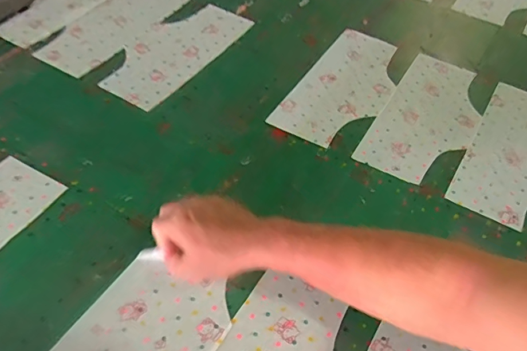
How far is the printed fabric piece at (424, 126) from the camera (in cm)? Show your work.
Endpoints: (463, 69), (393, 176)
Actual span ≈ 23.1 cm
Span in the image = √((463 − 393)² + (176 − 69)²) = 128 px
Focal length ≈ 450 px
Distance = focal length × actual span ÷ span in the image = 450 × 23.1 ÷ 128 = 81.2 cm
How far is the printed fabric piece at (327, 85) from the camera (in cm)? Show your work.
Endpoints: (387, 42), (302, 139)
Actual span ≈ 24.4 cm
Span in the image = √((387 − 302)² + (139 − 42)²) = 129 px
Distance = focal length × actual span ÷ span in the image = 450 × 24.4 ÷ 129 = 85.1 cm
